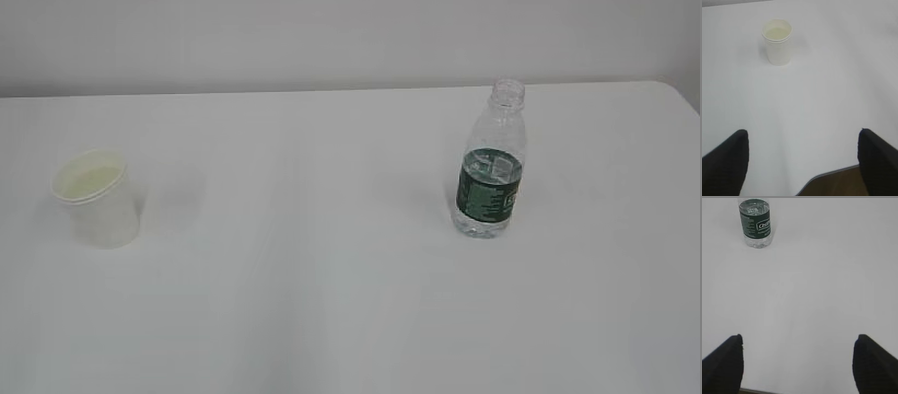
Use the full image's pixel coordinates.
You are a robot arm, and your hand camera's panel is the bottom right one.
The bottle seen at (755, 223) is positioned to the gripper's left.
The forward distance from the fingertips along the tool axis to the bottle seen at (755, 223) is 36 cm.
